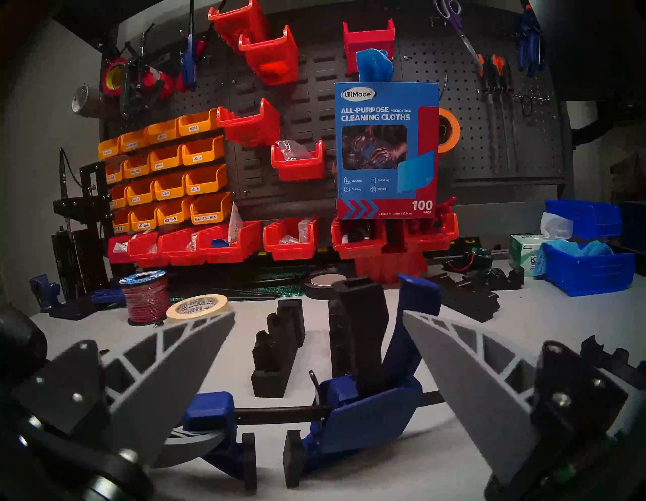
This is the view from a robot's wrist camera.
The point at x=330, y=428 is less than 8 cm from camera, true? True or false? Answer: false
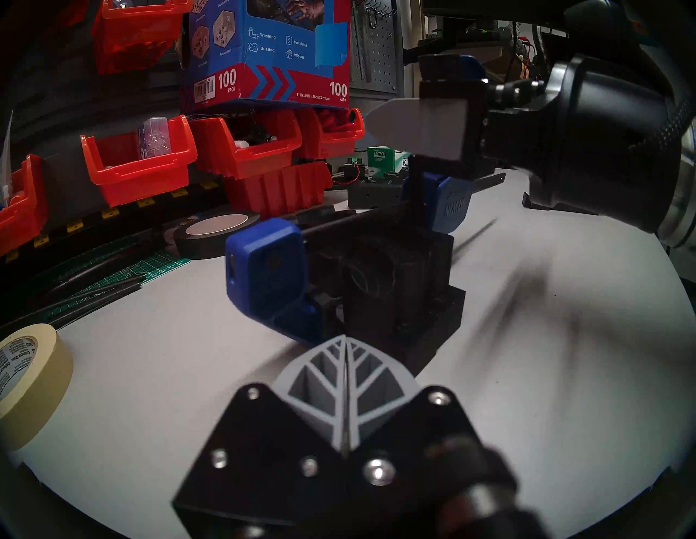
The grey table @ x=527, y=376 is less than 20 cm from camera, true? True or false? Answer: true
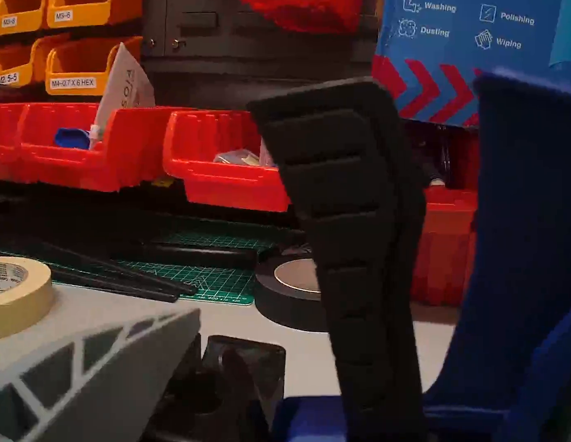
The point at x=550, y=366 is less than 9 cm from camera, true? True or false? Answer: true
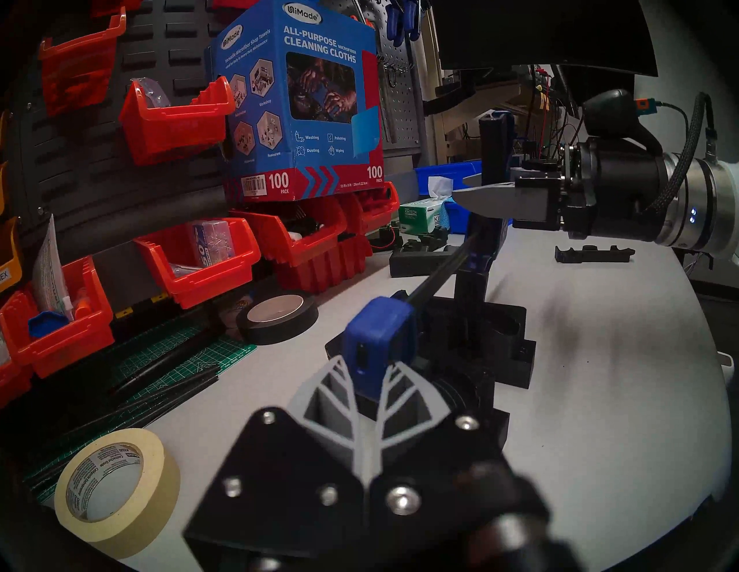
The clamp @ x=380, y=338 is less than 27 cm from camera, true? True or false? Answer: true
